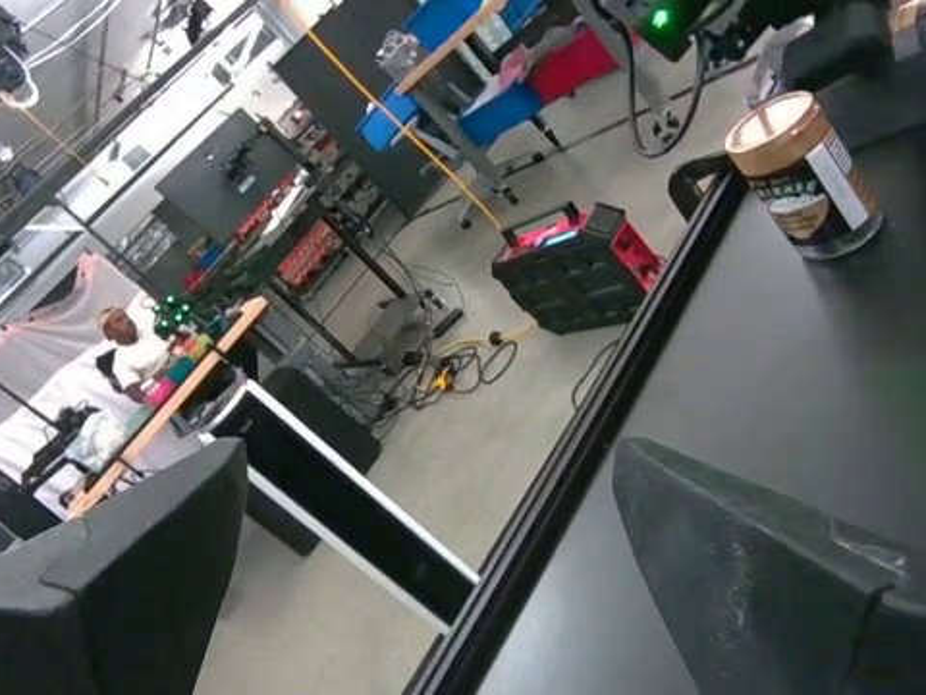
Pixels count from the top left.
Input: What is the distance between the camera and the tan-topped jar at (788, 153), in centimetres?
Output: That's 41.4 centimetres.
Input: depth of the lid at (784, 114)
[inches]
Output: It's about 16.5 inches away.
